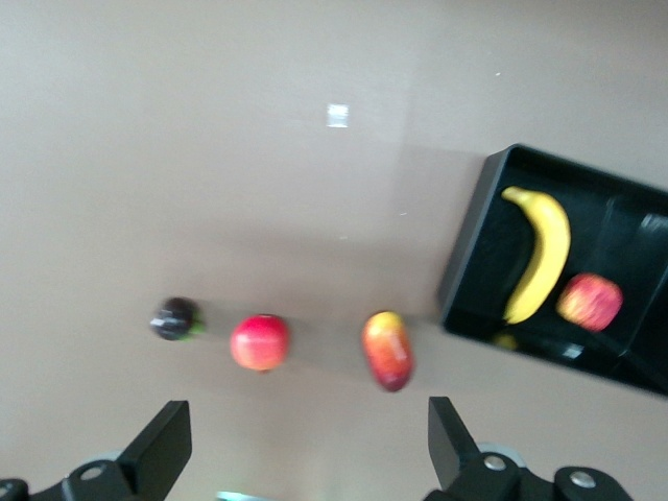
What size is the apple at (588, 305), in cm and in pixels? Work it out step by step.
True size ≈ 7.1 cm
Endpoints: (578, 325), (603, 278)
Size in the image = √((603 − 578)² + (325 − 278)²) = 53 px
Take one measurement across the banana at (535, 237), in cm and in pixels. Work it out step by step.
True size ≈ 16.2 cm
Endpoints: (535, 191), (537, 309)
Size in the image = √((537 − 535)² + (309 − 191)²) = 118 px
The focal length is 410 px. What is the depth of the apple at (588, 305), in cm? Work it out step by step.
Distance = focal length × true size / size in the image = 410 × 7.1 / 53 = 54.9 cm
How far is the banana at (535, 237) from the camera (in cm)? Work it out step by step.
Distance = focal length × true size / size in the image = 410 × 16.2 / 118 = 56.3 cm
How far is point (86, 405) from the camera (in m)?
0.670
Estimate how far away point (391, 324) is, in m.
0.572
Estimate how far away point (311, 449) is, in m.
0.665
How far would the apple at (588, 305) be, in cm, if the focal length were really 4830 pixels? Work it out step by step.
Distance = focal length × true size / size in the image = 4830 × 7.1 / 53 = 647.0 cm
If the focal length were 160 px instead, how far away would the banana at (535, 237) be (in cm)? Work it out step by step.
Distance = focal length × true size / size in the image = 160 × 16.2 / 118 = 22.0 cm
